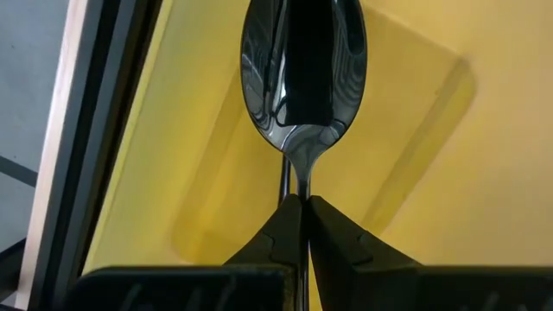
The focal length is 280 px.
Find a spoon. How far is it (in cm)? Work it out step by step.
Pixel: (304, 39)
Edges: (245, 100), (360, 100)
Size in pixels = 360 − 245 = 115 px
Actual size ≈ 4.1 cm
Distance = focal length × actual size ÷ size in pixels = 280 × 4.1 ÷ 115 = 10.0 cm
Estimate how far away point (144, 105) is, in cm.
14.0
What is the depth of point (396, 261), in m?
0.059
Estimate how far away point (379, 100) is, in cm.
13.3
